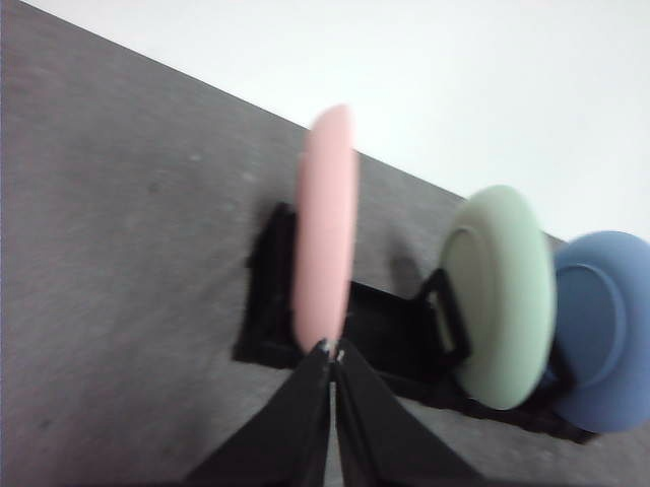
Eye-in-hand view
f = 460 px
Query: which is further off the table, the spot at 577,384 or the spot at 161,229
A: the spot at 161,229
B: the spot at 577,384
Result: B
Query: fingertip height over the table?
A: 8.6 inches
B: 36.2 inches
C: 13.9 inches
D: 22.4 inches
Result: A
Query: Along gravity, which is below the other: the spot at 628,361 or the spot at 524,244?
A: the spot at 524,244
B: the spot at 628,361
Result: B
